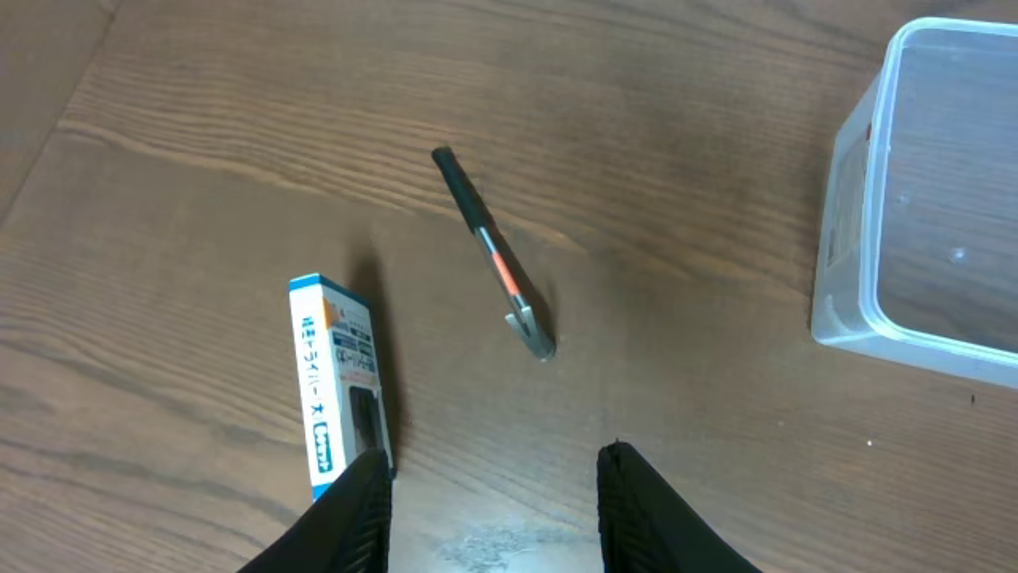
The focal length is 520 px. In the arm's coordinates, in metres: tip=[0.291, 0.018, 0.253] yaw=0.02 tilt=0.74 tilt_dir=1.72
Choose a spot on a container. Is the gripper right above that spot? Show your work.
Container: pixel (916, 260)
Spot straight below the gripper: (556, 445)
Offset right in the picture ≈ 0.248 m
Offset up in the picture ≈ 0.123 m
Picture right, in the arm's axes = (cos(yaw), sin(yaw)) = (cos(0.02), sin(0.02)) = (1.000, 0.020)
Picture up, in the arm's axes = (-sin(yaw), cos(yaw)) = (-0.020, 1.000)
Move = offset right · picture right + offset up · picture up = 0.248 · (1.000, 0.020) + 0.123 · (-0.020, 1.000) = (0.246, 0.128) m
New position = tip + move = (0.291, 0.018) + (0.246, 0.128) = (0.537, 0.146) m
Distance to move = √(0.246² + 0.128²) = 0.277 m
Lined up (within 0.02 m)? 0.277 ≥ 0.02, so no
